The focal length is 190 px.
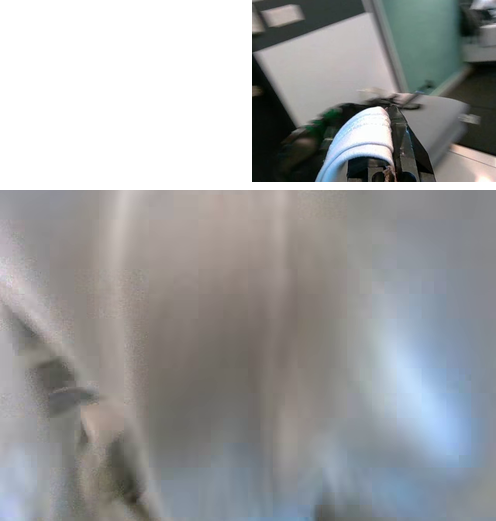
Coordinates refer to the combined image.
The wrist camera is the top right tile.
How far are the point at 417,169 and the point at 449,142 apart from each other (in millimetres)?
1046

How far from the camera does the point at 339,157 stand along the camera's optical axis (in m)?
0.072

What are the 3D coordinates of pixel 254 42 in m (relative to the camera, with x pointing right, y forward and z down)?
(-0.574, 0.854, -0.236)

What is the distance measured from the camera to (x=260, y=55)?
2.857 feet

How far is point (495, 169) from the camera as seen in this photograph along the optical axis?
0.986 m

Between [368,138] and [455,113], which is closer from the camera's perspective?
[368,138]

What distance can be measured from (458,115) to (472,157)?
29.2 centimetres

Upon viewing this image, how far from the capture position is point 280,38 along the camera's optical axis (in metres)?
0.912

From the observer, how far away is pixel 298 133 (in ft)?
2.226

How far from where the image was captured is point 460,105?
1042mm

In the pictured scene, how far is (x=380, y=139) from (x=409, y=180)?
0.057 ft

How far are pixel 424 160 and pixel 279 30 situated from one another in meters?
1.029

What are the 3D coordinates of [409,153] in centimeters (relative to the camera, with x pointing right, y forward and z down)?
(1.3, 6.9, 2.3)

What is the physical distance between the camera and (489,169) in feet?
3.257

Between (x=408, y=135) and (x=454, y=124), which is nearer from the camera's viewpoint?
(x=408, y=135)

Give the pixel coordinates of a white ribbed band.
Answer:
(365, 131)

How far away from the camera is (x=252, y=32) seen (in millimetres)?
844
